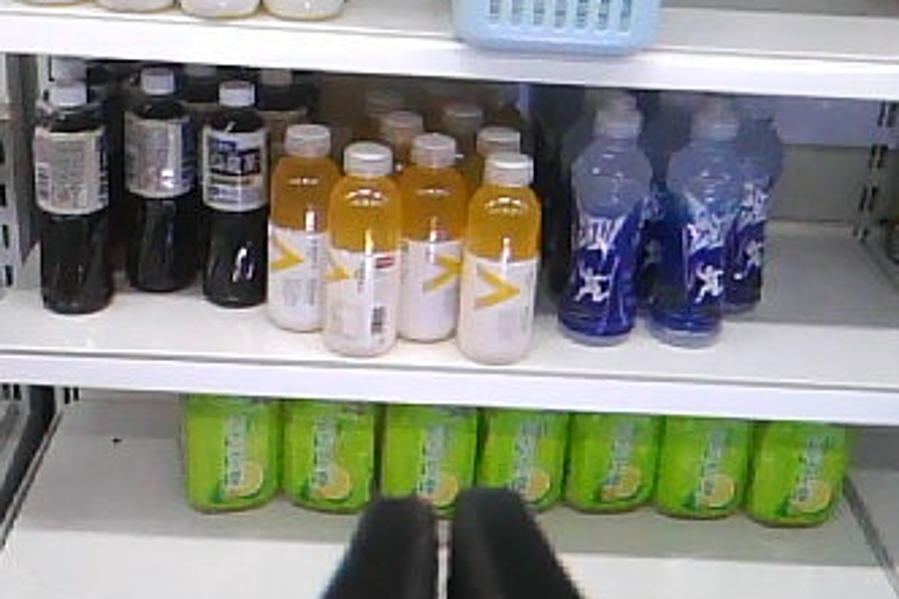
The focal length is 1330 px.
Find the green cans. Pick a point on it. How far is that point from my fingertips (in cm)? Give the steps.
Where the fingertips would meet: pixel (445, 590), depth: about 12.0 cm
Green cans: pixel (518, 464), depth: about 138.6 cm
Ahead = object depth - fingertip depth = 138.6 - 12.0 = 126.6 cm
Right of the fingertips: about 7.9 cm
Down from the fingertips: about 18.6 cm
Distance = sqrt(ahead^2 + right^2 + down^2) = sqrt(126.6^2 + 7.9^2 + 18.6^2) = 128.2 cm
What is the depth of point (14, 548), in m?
1.26
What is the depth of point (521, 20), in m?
1.01
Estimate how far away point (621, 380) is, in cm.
118.6
